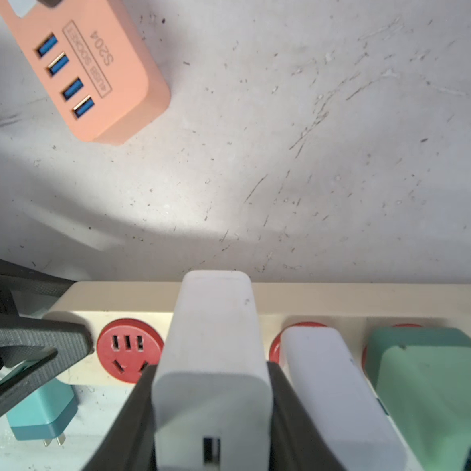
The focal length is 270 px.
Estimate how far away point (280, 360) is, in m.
0.119
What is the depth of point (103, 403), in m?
0.217
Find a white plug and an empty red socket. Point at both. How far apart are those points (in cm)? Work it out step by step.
White plug: at (211, 324), depth ~ 8.8 cm
Empty red socket: at (128, 344), depth ~ 14.0 cm
Difference in the image plane ~ 5.1 cm
Depth difference = 14.0 - 8.8 = 5.2 cm
Total distance = sqrt(difference in the image plane**2 + depth difference**2) = sqrt(5.1**2 + 5.2**2) = 7.3 cm
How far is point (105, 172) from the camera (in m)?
0.171
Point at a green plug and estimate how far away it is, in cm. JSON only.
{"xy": [452, 399], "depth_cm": 9.1}
